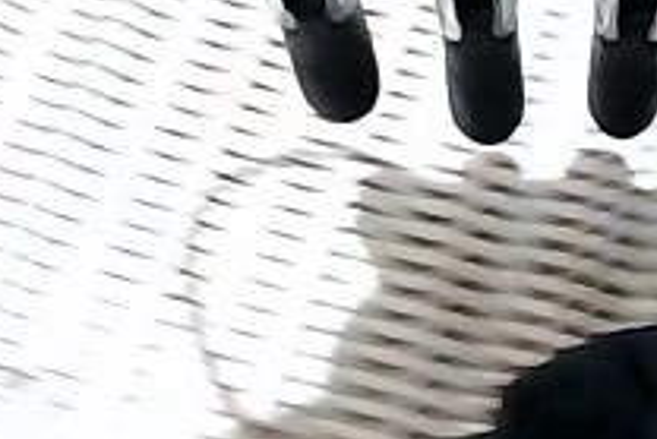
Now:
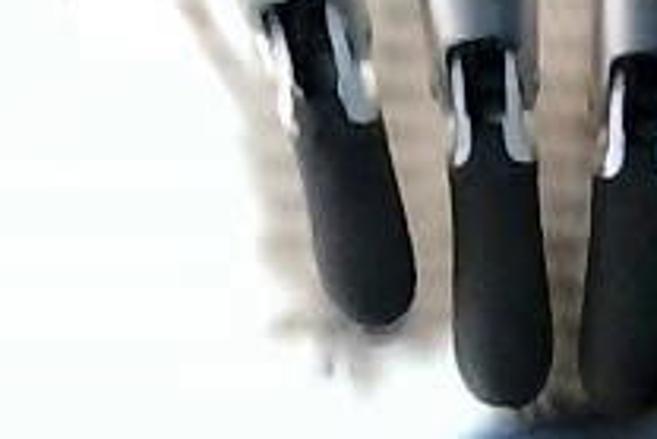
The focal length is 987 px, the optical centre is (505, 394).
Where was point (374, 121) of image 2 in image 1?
moved
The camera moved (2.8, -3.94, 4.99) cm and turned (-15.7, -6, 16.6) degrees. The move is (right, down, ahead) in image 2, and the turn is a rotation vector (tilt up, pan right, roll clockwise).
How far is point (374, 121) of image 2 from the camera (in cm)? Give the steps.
In image 1: it moved, so can't triangulate
Depth ≈ 13.4 cm
